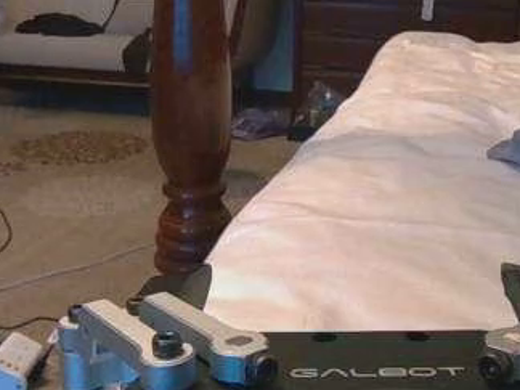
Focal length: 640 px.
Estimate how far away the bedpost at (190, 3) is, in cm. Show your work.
Real span ~ 7.6 cm
Endpoints: (155, 5), (223, 3)
Apparent span = sqrt((223 - 155)**2 + (5 - 3)**2) = 68 px
Depth = focal length * real span / apparent span = 640 * 7.6 / 68 = 71.5 cm
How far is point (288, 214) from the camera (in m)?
0.426
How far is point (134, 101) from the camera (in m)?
3.675
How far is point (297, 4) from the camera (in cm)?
324.1
